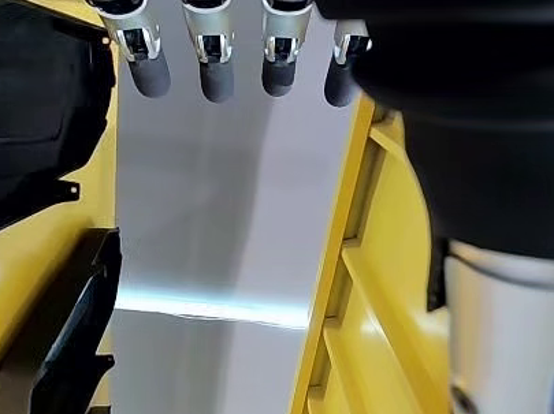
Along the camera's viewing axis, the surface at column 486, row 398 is 0.073 m out.
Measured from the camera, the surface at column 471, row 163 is 0.063 m away.
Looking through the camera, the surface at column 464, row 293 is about 0.071 m away.
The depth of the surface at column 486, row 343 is 0.071 m.
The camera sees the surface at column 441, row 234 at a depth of 0.072 m.
